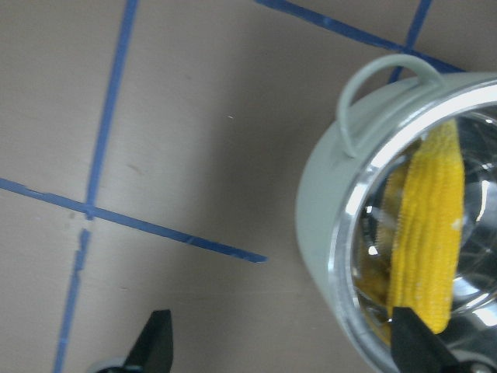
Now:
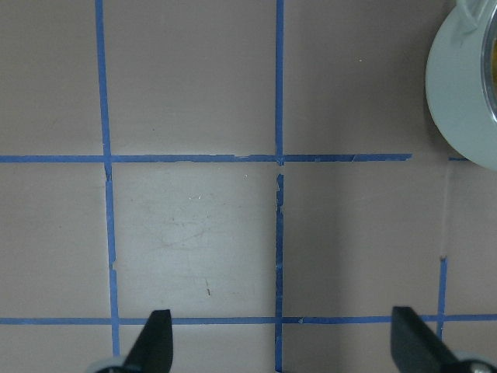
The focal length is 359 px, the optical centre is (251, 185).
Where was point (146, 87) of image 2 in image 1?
out of view
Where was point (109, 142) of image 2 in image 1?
out of view
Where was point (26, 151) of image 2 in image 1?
out of view
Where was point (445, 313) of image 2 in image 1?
out of view
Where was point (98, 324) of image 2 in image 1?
out of view
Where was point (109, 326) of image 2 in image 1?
out of view
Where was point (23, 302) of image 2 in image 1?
out of view
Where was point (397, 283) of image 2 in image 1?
out of view
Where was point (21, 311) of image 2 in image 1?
out of view
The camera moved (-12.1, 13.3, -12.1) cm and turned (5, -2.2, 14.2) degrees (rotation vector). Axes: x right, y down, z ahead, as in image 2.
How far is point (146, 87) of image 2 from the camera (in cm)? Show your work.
Match in image 1: out of view, so can't triangulate
Estimated depth ≈ 48.6 cm
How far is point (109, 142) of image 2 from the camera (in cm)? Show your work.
Match in image 1: out of view, so can't triangulate
Estimated depth ≈ 49.5 cm
